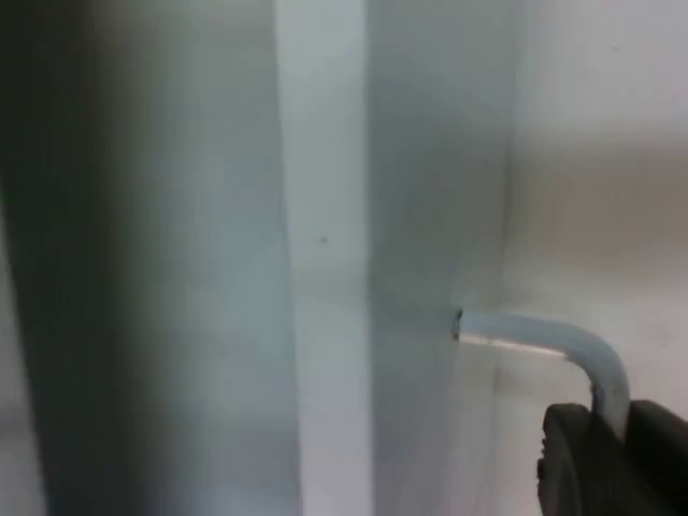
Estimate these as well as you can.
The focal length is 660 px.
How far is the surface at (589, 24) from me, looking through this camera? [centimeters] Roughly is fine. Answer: 13 cm
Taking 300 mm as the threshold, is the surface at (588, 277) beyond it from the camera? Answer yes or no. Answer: no
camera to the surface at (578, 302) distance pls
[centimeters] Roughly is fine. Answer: 14 cm
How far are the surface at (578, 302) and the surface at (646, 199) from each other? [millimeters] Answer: 26 mm
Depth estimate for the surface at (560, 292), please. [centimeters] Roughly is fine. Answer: 15 cm
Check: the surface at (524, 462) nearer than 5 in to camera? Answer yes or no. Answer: no
